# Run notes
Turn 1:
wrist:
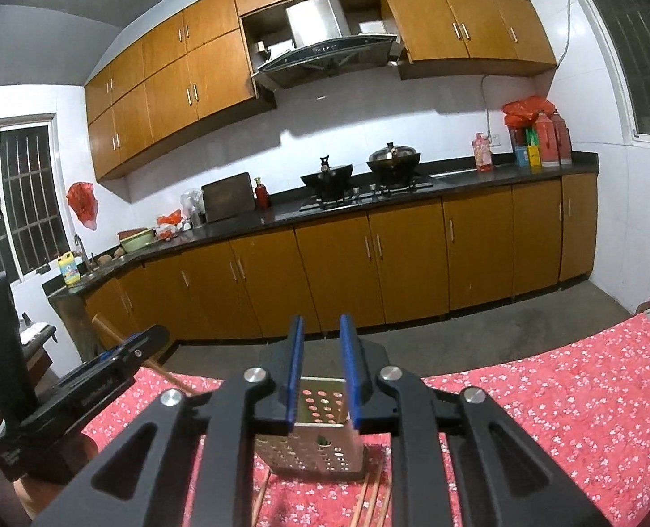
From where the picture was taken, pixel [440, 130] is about 1.60 metres away.
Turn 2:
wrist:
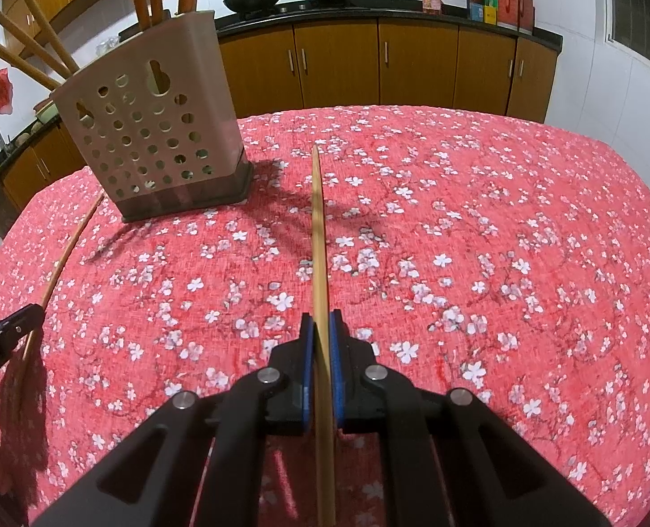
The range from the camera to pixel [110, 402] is 0.11 metres.
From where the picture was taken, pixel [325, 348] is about 0.12 metres away.
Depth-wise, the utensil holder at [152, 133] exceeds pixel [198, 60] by 0.03 metres.
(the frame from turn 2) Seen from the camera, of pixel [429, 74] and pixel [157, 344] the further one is pixel [429, 74].
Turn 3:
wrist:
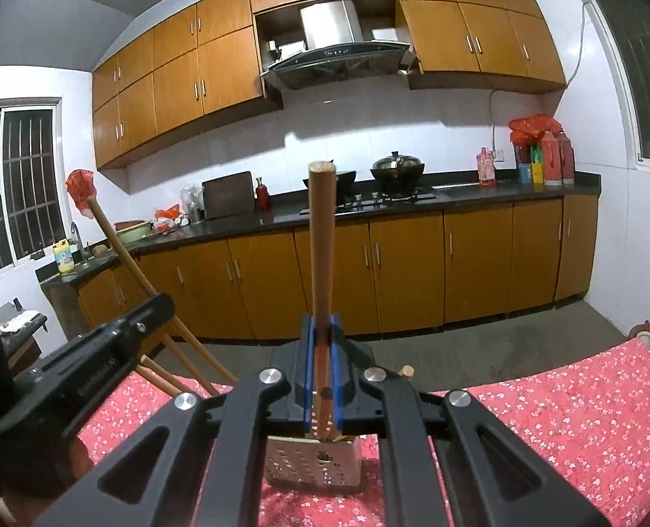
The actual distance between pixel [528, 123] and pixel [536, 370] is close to 1.59 metres.
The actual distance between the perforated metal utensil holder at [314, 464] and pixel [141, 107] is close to 2.23 metres.
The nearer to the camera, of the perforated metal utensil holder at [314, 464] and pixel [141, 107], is the perforated metal utensil holder at [314, 464].
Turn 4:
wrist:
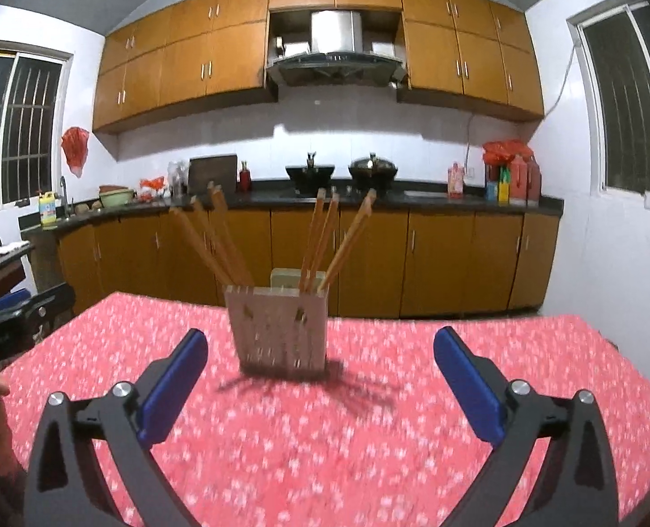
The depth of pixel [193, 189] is 1.94 metres.
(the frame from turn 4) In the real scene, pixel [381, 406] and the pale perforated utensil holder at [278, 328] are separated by 0.17 metres, point to point.
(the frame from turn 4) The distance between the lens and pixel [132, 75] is 1.37 metres.
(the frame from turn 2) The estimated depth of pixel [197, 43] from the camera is 0.11 metres.
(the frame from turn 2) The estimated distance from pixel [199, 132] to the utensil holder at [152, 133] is 0.04 metres.
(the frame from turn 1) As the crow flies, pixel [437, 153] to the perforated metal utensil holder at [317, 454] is 1.88 metres.
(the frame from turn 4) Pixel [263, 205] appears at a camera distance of 1.47 metres.
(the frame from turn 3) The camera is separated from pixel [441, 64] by 1.15 metres.
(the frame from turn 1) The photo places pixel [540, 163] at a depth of 1.32 metres.
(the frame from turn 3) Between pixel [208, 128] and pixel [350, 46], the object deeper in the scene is pixel [208, 128].
